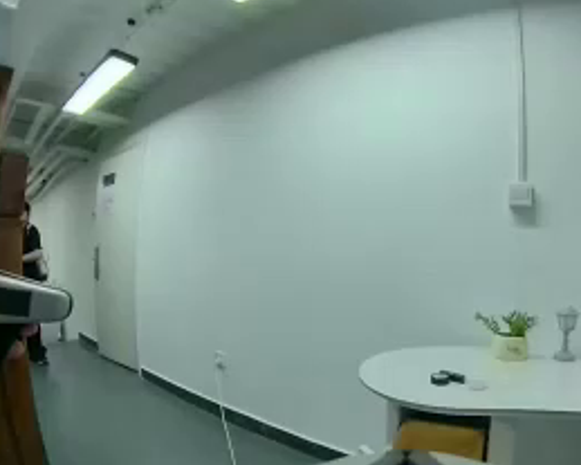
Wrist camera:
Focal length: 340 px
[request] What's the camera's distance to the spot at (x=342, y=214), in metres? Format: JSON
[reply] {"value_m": 1.63}
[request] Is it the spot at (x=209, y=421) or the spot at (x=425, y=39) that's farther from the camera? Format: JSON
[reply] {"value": "spot at (x=209, y=421)"}
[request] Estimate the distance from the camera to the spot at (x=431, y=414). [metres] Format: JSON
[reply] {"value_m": 0.76}
